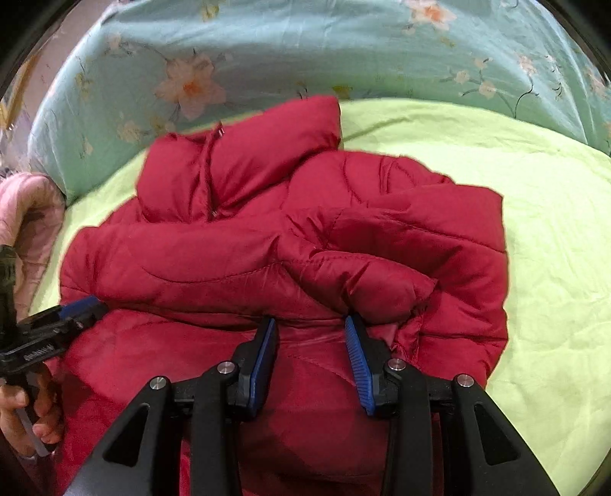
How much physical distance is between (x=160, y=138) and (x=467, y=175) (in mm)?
371

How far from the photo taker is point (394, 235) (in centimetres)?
9.9

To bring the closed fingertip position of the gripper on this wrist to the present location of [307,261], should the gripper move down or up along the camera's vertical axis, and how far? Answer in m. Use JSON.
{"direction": "up", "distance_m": 0.036}

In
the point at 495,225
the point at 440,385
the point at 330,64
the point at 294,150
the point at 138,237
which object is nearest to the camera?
the point at 440,385

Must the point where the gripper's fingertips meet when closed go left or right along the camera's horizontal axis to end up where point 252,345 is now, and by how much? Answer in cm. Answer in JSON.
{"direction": "left", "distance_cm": 2.3}

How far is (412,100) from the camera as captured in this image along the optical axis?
0.216 meters

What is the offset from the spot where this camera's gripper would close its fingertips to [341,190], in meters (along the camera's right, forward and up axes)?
(0.020, 0.017, 0.081)

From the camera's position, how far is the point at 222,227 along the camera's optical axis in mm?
111

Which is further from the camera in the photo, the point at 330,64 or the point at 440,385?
the point at 330,64

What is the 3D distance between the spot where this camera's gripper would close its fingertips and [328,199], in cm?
7.7

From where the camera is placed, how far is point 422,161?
19.3cm

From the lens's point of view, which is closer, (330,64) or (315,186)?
(315,186)

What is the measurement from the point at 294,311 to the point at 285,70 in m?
0.264

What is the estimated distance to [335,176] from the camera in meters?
0.155

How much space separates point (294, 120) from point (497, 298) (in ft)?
0.642

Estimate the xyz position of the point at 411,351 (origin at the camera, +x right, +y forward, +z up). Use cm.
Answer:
(4.6, 9.5, -4.2)

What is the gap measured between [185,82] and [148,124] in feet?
0.338

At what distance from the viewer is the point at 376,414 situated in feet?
0.202

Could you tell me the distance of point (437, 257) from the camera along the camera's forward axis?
9.7 cm

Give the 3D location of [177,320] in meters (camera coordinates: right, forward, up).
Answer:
(-0.075, 0.116, -0.035)

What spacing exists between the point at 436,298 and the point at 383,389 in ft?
0.187

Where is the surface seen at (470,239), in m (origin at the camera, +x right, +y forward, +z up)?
(0.075, 0.091, 0.010)

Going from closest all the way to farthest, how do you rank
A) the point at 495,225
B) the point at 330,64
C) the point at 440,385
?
the point at 440,385 → the point at 495,225 → the point at 330,64

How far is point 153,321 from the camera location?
4.54 inches

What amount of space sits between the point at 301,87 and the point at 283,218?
0.220 meters

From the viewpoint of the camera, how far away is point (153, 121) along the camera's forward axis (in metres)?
0.257
